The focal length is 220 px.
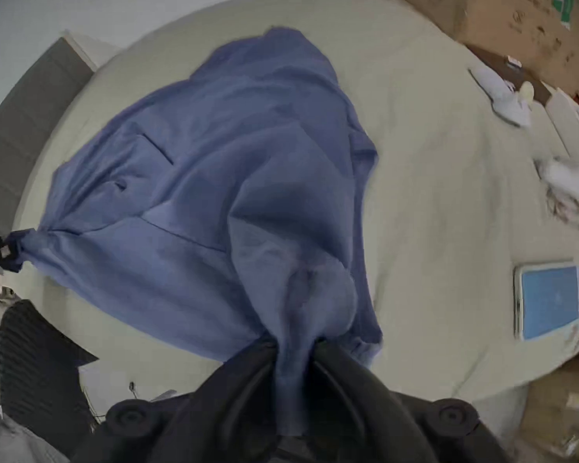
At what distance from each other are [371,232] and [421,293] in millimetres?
64

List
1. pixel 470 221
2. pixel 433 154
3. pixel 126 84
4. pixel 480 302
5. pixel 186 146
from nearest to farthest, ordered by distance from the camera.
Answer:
pixel 480 302
pixel 470 221
pixel 433 154
pixel 186 146
pixel 126 84

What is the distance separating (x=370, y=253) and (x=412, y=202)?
0.201 feet

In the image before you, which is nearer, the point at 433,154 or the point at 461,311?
the point at 461,311

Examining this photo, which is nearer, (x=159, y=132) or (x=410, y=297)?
(x=410, y=297)

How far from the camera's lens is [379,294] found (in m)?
0.154

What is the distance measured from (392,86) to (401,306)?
0.837ft

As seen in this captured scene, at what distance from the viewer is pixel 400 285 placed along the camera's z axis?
15.3 cm

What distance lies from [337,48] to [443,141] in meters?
0.221

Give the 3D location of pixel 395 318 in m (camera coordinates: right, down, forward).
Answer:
(0.080, 0.065, 0.145)

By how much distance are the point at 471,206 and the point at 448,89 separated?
0.187 metres

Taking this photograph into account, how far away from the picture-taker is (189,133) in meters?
0.220

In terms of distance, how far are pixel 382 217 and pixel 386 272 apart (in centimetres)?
4.6

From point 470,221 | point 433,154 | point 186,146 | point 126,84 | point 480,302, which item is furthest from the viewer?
point 126,84

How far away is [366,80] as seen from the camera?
0.754 ft

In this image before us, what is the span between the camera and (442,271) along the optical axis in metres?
0.149

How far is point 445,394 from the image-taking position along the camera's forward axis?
0.385 feet

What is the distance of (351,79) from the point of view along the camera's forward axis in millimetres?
233

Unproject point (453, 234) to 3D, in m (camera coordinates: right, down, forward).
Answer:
(0.141, 0.002, 0.157)

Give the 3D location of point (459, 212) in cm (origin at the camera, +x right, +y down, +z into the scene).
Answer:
(15.3, -1.8, 16.2)

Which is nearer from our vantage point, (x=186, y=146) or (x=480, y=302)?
(x=480, y=302)

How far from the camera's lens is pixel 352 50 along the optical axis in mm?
258

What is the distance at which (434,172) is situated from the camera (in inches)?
6.99
